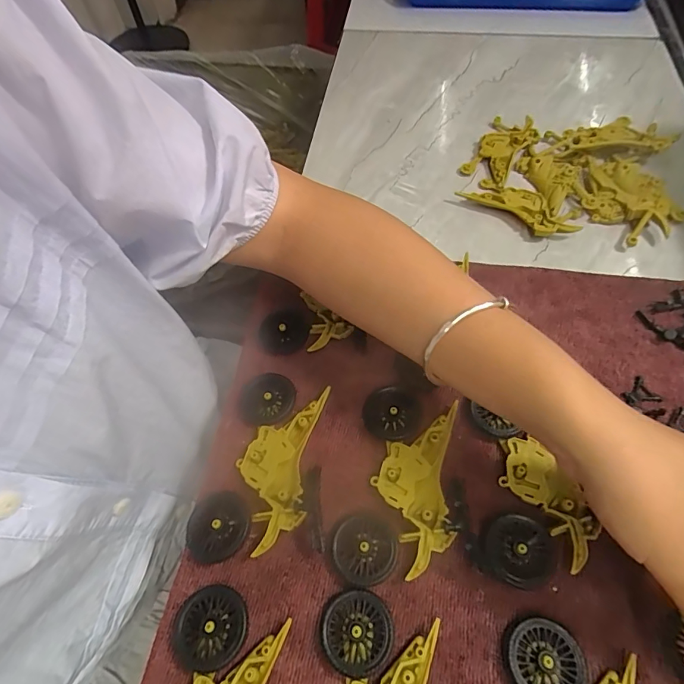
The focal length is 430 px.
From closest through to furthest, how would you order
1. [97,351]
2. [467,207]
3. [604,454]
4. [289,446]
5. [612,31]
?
1. [604,454]
2. [97,351]
3. [289,446]
4. [467,207]
5. [612,31]

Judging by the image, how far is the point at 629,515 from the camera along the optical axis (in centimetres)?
17.2

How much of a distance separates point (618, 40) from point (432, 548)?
62.8 cm

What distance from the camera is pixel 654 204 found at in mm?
349

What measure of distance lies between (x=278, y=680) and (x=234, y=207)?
24.2 cm

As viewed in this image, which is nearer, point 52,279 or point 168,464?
point 52,279

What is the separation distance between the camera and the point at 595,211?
36.8 cm

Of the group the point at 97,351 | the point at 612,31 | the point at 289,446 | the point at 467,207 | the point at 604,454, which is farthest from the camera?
the point at 612,31

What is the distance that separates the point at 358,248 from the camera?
9.47 inches

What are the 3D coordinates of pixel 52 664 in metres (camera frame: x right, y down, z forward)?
(-0.157, 0.174, 0.231)

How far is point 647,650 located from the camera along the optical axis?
0.711ft

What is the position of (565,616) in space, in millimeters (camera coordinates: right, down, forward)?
(119, 146, 228)

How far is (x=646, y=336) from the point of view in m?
0.308

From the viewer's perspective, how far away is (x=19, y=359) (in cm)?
18.0

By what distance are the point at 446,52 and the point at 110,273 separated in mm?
508

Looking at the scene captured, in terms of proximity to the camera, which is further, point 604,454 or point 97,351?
point 97,351

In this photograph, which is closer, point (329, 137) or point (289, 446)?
point (289, 446)

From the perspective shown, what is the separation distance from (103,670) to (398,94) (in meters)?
0.585

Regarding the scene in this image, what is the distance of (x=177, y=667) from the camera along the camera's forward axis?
0.222 m

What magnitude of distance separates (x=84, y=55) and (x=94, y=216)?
0.061 metres

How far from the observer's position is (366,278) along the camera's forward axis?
0.791ft

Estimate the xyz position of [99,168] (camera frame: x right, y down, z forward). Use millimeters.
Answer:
(-100, -72, 177)

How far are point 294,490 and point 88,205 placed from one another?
0.601 feet
